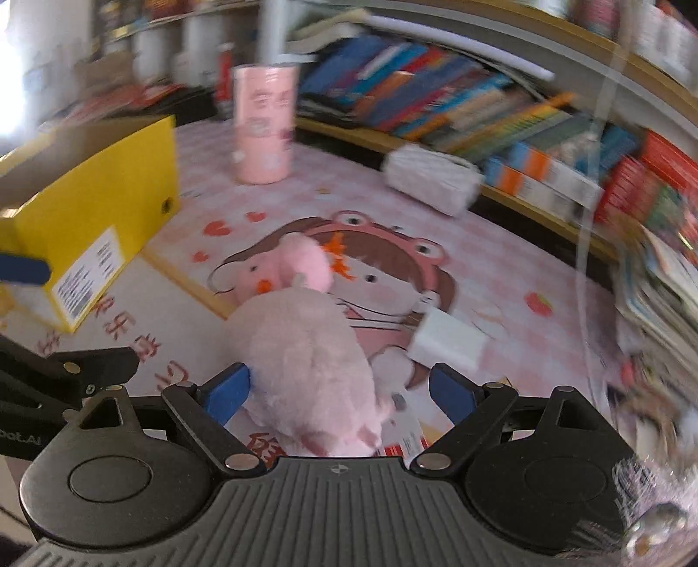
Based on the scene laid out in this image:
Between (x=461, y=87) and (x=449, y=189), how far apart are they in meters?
0.208

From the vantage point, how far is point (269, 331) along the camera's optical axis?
0.152 metres

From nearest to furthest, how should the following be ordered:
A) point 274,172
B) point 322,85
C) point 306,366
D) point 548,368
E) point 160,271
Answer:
1. point 306,366
2. point 548,368
3. point 160,271
4. point 274,172
5. point 322,85

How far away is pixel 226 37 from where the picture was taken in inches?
28.59

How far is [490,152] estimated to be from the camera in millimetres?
446

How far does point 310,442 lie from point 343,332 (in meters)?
0.055

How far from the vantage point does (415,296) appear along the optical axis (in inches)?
11.40

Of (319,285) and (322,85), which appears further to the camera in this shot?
(322,85)

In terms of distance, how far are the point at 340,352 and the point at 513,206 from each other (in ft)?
1.304

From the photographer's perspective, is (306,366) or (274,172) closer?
(306,366)

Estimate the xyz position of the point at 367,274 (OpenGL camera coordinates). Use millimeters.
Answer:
(28, 14, -304)

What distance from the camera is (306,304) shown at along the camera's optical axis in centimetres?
16.5

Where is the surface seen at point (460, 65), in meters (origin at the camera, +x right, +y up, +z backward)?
(0.196, 0.357, -0.401)

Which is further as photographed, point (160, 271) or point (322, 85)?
point (322, 85)

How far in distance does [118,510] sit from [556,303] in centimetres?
39.6

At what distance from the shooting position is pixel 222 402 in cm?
10.4

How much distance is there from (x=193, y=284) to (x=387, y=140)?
418mm

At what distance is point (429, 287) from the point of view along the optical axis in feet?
0.987

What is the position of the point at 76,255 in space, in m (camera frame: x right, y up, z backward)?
(-0.208, 0.027, -0.197)

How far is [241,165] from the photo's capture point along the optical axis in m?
0.397

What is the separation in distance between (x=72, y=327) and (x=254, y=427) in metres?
0.177

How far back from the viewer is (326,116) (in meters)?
0.547

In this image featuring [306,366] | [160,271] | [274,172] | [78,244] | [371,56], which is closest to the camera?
[306,366]
